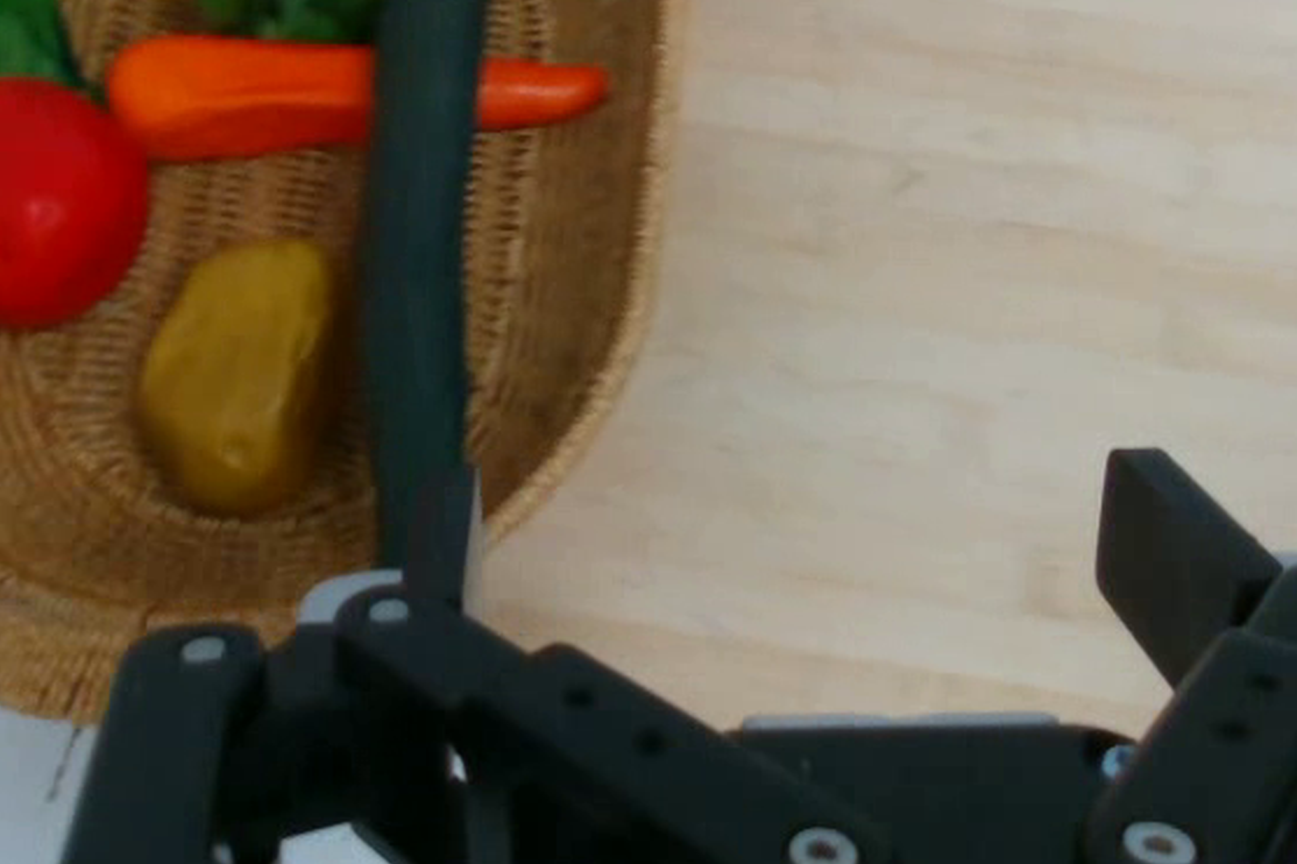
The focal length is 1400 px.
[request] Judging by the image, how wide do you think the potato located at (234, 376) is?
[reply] 0.059 meters
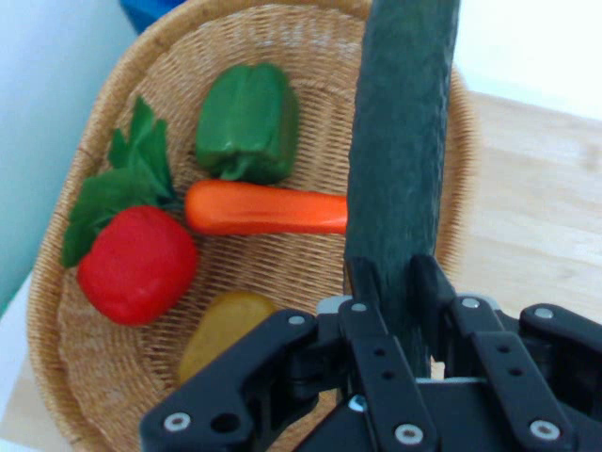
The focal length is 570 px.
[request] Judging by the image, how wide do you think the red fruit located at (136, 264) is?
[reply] 0.068 meters
